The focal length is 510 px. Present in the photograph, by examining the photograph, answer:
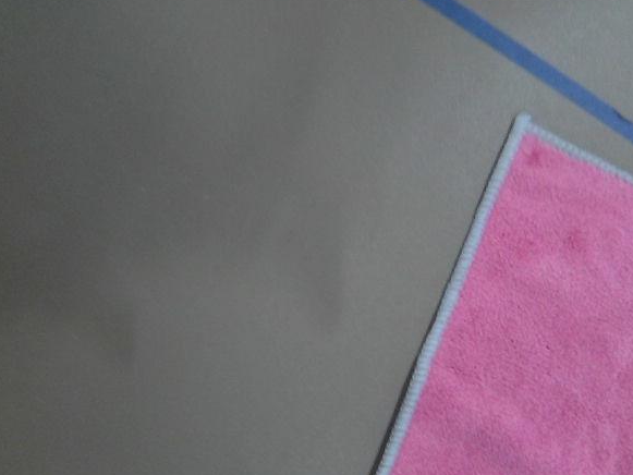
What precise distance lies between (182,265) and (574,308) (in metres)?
0.188

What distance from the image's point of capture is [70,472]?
198 mm

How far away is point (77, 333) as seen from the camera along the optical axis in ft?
0.660

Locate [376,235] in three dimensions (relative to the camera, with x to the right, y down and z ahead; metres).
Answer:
(0.027, -0.001, 0.229)

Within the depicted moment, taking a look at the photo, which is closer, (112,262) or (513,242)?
(112,262)

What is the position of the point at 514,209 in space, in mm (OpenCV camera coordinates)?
(96, -13, 246)

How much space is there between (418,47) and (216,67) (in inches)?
3.68

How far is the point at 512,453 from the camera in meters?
0.236

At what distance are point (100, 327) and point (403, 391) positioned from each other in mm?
134

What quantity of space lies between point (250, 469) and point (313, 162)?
13.5 centimetres

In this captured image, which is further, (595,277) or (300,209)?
(595,277)

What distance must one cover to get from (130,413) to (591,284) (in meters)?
0.222

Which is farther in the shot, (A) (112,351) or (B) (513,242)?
(B) (513,242)

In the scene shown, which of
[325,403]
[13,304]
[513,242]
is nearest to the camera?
[13,304]

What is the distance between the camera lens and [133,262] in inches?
8.14

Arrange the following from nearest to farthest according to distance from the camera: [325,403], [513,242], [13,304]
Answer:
[13,304], [325,403], [513,242]

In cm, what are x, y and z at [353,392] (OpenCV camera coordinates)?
(1.7, 6.9, 22.5)

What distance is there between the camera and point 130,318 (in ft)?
0.675

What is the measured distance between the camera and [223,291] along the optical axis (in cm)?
21.4

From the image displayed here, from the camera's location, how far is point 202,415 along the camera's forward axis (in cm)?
21.0

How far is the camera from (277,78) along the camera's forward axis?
0.727 ft

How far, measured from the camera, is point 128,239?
20.7cm

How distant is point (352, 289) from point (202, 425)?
0.284 feet
